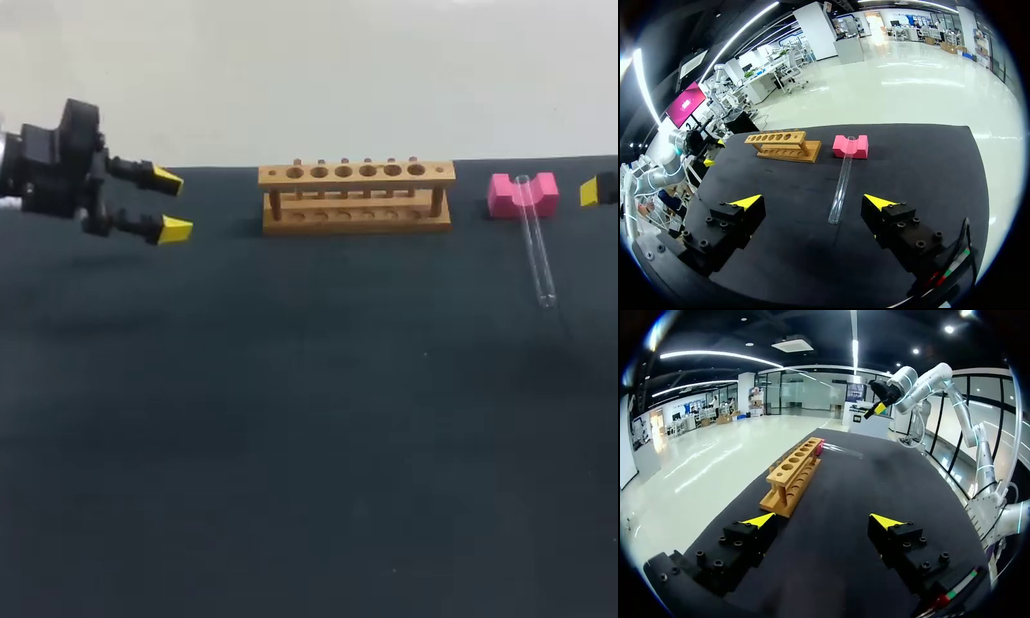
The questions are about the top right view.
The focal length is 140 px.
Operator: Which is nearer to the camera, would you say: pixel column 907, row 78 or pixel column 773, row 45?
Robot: pixel column 907, row 78
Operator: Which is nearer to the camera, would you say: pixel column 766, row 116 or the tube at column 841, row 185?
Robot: tube at column 841, row 185
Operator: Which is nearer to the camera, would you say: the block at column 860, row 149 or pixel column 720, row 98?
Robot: block at column 860, row 149
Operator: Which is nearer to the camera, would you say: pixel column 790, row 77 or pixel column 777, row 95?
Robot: pixel column 790, row 77
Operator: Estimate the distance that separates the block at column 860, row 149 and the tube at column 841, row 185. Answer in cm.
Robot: 9
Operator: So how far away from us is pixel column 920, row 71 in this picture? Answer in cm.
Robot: 191
